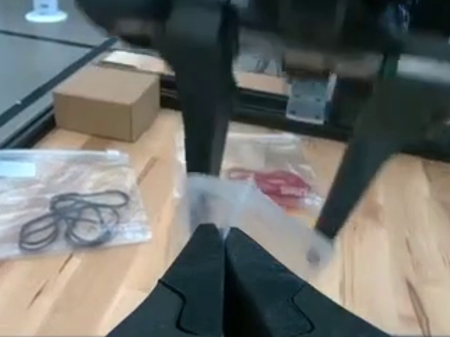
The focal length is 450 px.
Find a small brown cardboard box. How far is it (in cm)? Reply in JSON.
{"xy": [108, 97], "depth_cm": 55.7}
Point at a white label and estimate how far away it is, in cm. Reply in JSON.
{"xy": [2, 168], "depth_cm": 47.3}
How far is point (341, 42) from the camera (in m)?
0.172
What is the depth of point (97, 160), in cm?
52.0
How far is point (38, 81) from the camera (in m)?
2.575
